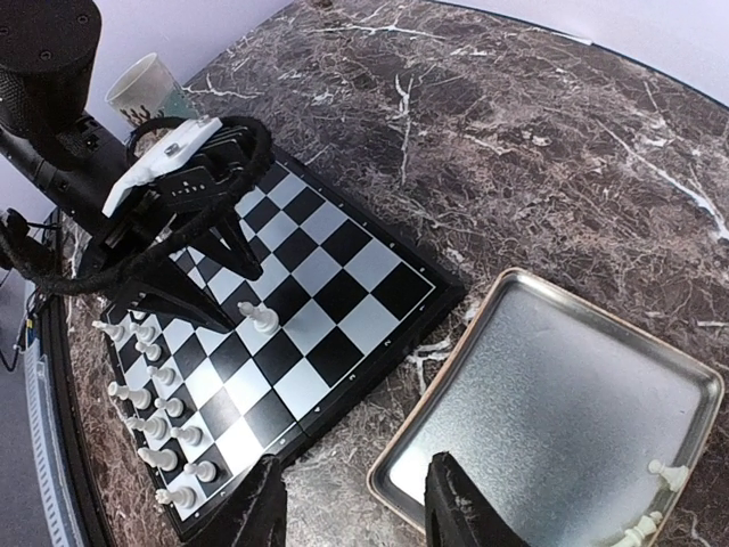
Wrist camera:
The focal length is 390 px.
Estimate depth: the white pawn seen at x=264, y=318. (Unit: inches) 11.0 inches
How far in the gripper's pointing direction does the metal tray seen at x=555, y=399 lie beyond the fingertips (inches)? 3.6 inches
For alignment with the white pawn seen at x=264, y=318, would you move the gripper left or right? Left
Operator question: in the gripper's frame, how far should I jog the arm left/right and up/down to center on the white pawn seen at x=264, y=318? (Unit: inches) 2.6 inches to the left; 2.4 inches down
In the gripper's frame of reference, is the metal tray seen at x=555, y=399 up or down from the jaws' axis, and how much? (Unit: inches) 2.7 inches down
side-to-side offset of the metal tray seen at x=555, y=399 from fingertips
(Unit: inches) 4.7 inches to the right
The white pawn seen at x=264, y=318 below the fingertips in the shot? No
